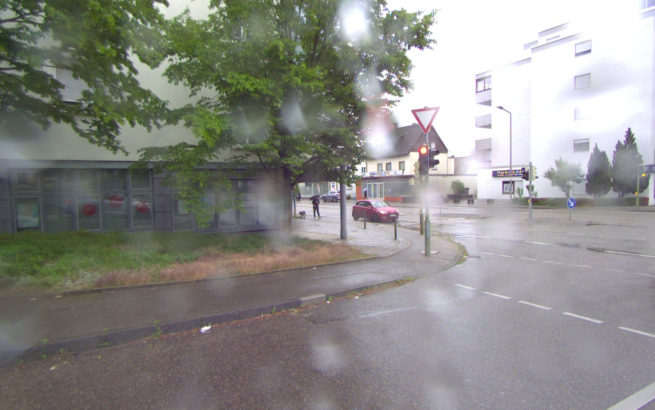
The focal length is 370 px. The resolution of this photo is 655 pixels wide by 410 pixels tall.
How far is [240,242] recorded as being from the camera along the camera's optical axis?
9.14 m

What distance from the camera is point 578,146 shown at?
33.4 meters

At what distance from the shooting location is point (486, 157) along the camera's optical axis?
144 ft

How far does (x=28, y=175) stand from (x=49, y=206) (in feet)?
2.99

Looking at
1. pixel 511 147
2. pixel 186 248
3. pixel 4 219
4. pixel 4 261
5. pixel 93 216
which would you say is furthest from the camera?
pixel 511 147

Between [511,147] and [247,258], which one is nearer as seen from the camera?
[247,258]

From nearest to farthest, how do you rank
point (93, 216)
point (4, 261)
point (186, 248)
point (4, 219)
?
point (4, 261) < point (186, 248) < point (4, 219) < point (93, 216)

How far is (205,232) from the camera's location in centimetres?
1084

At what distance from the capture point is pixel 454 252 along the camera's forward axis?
10.9 meters

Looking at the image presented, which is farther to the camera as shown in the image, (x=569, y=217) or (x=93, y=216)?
(x=569, y=217)

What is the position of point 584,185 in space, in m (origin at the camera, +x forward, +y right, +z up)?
(30.12, 21.08, 1.52)

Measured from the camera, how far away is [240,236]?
10.6 m

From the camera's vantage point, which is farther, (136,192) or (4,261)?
(136,192)

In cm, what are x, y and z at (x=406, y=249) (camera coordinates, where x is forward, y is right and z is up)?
(1139, 245, -134)

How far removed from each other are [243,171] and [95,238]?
3.93m

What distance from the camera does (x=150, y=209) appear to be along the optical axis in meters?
11.2

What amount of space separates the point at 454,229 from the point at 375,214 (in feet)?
25.1

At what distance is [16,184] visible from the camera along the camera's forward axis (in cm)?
962

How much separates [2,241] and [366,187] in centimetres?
4944

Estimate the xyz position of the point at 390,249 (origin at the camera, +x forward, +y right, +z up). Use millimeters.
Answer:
(11155, 1903, -1313)

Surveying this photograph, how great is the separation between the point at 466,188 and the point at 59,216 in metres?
50.9

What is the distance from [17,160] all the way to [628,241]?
19.0 meters

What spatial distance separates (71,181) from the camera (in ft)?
33.0
